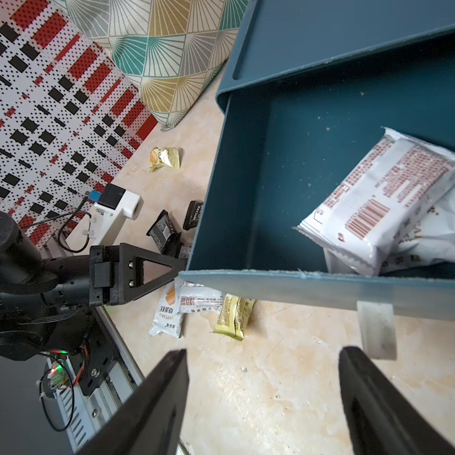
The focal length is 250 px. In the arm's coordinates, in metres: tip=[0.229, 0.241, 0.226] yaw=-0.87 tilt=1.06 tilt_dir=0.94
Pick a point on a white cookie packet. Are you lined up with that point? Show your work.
White cookie packet: pixel (453, 236)
Where the gripper would land if it went straight down: (342, 384)
Error right in the image ≈ 0.087 m
Error up in the image ≈ 0.057 m
Image right, in the arm's axes = (cos(yaw), sin(yaw)) = (cos(-0.87), sin(-0.87)) = (0.645, -0.764)
Image up, in the arm's axes = (-sin(yaw), cos(yaw)) = (0.764, 0.645)
Move = error right × image right + error up × image up = 0.087 × (0.645, -0.764) + 0.057 × (0.764, 0.645) = (0.100, -0.030) m
Target = tip + move = (0.229, 0.241) + (0.100, -0.030) = (0.329, 0.211) m
Length of the move = √(0.100² + (-0.030)²) = 0.104 m
Lined up (within 0.02 m)? 0.104 ≥ 0.02, so no
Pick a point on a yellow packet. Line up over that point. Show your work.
Yellow packet: pixel (236, 311)
Where the gripper would land if it went straight down: (342, 384)
Error right in the image ≈ -0.116 m
Error up in the image ≈ 0.074 m
Image right, in the arm's axes = (cos(yaw), sin(yaw)) = (cos(-0.87), sin(-0.87)) = (0.645, -0.764)
Image up, in the arm's axes = (-sin(yaw), cos(yaw)) = (0.764, 0.645)
Move = error right × image right + error up × image up = -0.116 × (0.645, -0.764) + 0.074 × (0.764, 0.645) = (-0.018, 0.136) m
Target = tip + move = (0.229, 0.241) + (-0.018, 0.136) = (0.211, 0.377) m
Length of the move = √((-0.018)² + 0.136²) = 0.137 m
Lined up before the move (within 0.02 m)? 0.137 ≥ 0.02, so no
